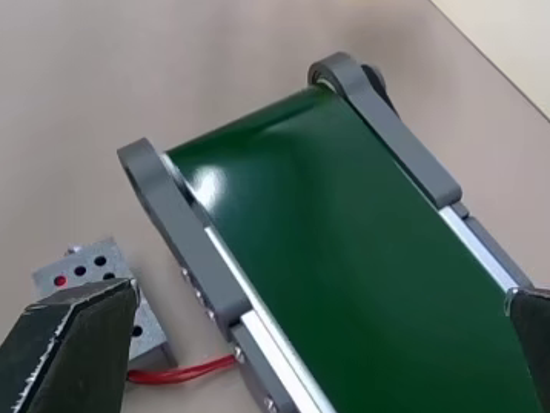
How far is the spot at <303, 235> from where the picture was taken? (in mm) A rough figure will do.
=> About 238 mm.
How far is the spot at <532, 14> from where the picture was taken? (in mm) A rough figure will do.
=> About 406 mm.
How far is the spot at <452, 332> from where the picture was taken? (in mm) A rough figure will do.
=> About 216 mm.
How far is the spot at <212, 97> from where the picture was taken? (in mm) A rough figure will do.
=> About 363 mm.
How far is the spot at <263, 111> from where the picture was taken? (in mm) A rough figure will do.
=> About 276 mm.
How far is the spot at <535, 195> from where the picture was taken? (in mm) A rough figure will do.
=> About 332 mm.
